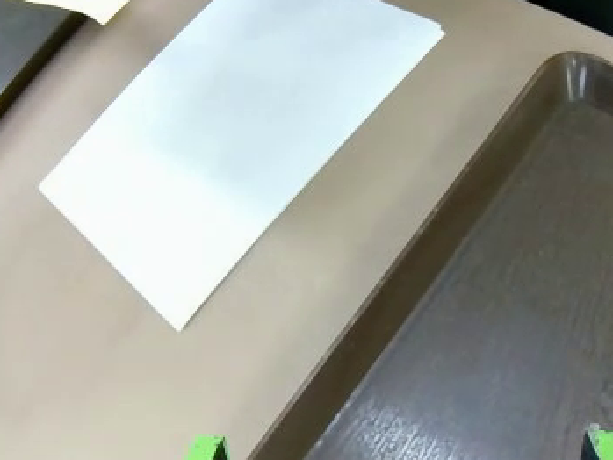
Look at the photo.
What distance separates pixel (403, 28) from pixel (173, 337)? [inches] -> Roughly 11.4 inches in a straight line.
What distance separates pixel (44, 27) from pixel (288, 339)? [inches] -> Roughly 18.4 inches in a straight line.
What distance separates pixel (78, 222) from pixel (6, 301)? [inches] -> Roughly 3.7 inches in a straight line.
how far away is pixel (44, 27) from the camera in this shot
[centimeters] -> The camera is 63.3 centimeters from pixel (44, 27).
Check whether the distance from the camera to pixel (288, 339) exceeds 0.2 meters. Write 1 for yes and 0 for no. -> 1
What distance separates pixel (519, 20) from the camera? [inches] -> Close to 17.8 inches.
